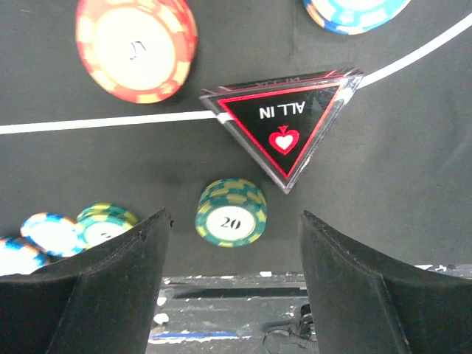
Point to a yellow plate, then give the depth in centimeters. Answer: I can't spot any yellow plate.
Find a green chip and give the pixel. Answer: (230, 212)
